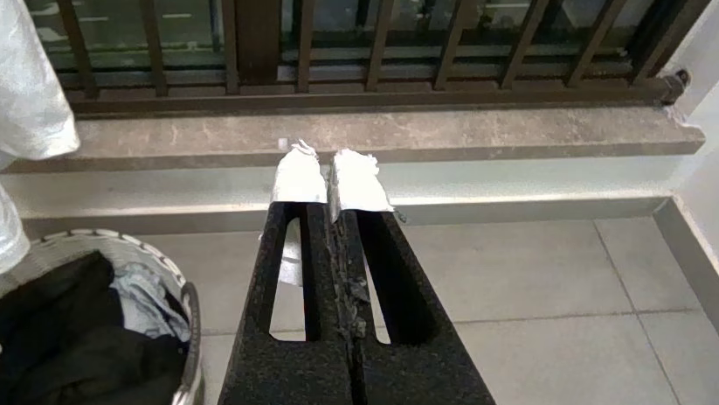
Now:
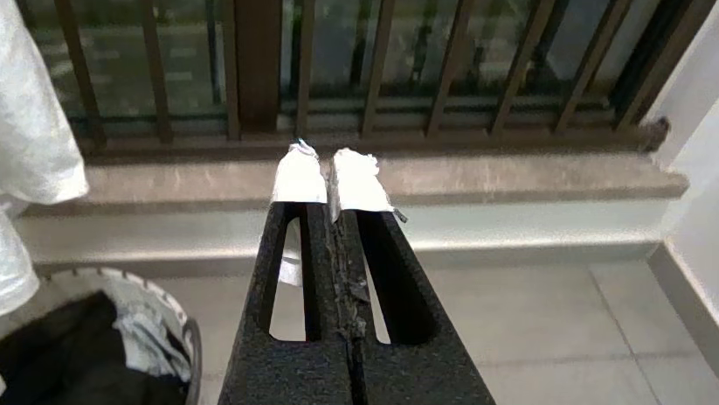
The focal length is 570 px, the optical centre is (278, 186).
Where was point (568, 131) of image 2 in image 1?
[582, 83]
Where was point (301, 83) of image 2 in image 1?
[304, 27]
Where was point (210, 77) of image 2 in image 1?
[209, 18]
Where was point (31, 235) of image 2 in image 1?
[20, 191]
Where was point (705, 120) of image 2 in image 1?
out of view
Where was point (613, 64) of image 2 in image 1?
[634, 10]
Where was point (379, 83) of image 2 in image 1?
[386, 31]
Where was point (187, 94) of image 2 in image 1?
[184, 37]
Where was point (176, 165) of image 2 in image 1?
[173, 119]
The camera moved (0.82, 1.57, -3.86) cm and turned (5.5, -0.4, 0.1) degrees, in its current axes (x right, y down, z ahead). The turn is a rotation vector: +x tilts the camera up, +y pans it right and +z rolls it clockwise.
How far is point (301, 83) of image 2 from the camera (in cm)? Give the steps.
Same point in image 1: (304, 27)
Lens distortion: small
Corrected for the turn = (304, 27) rotated by (-5.5, 0.4, -0.1) degrees = (307, 85)
Parallax in x = 307 - 301 = 6 px, too small to triangulate
Depth ≈ 100.4 cm
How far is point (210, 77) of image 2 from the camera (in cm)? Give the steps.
Same point in image 1: (209, 18)
Lens distortion: small
Corrected for the turn = (209, 18) rotated by (-5.5, 0.4, -0.1) degrees = (214, 76)
Parallax in x = 214 - 210 = 4 px, too small to triangulate
Depth ≈ 103.1 cm
